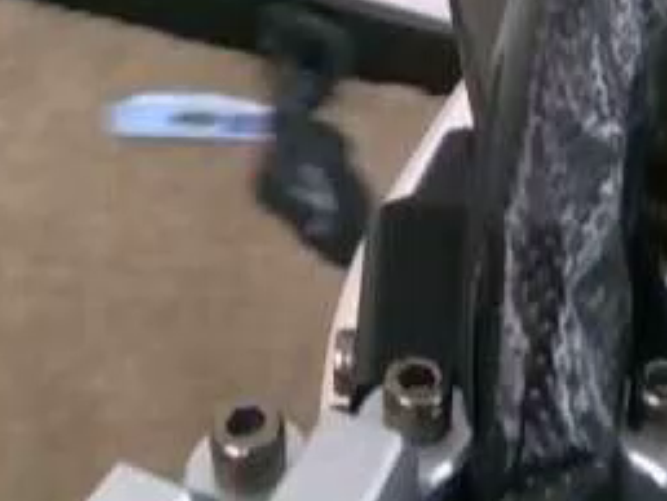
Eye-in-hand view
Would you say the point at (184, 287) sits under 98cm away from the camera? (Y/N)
Y.
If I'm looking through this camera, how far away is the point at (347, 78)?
Approx. 59.4cm.
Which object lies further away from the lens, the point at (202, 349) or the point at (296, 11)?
The point at (296, 11).
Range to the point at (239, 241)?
Approx. 51.2cm.
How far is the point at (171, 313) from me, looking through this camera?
Approx. 47.6cm.
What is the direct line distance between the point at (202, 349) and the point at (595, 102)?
Approx. 40.2cm.
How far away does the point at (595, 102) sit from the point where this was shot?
Approx. 8.8cm.
